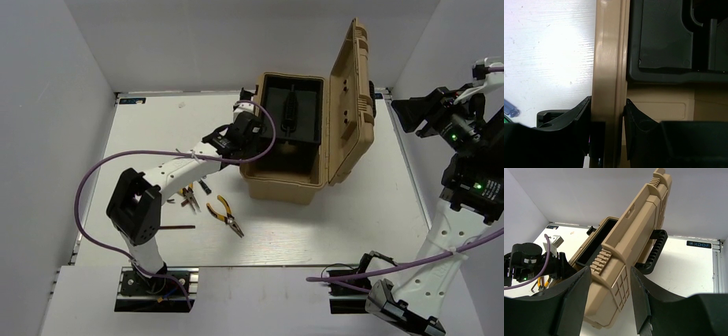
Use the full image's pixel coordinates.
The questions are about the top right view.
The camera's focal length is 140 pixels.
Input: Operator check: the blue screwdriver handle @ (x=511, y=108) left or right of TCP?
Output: Left
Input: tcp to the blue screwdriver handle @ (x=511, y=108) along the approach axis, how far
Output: 0.040 m
